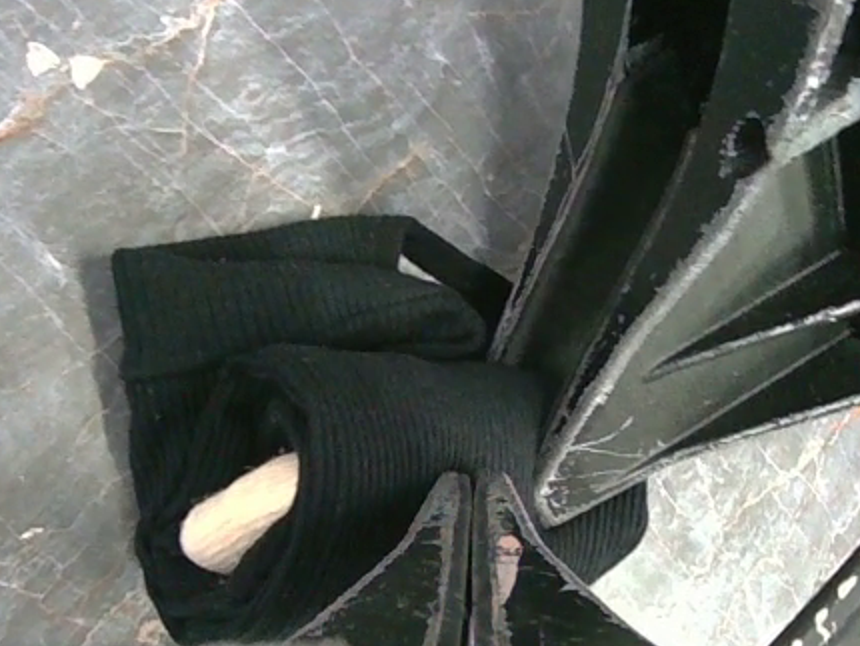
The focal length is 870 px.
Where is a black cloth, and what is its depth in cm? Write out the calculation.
Location: (303, 353)
Endpoints: (131, 442), (542, 407)
Size in pixels = √((542 − 131)² + (442 − 407)²) = 412 px
True size ≈ 7.5 cm
Distance from the camera = focal length × true size ÷ size in pixels = 870 × 7.5 ÷ 412 = 15.8 cm
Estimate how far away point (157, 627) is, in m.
0.160
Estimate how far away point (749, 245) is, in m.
0.148
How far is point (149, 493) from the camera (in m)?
0.156
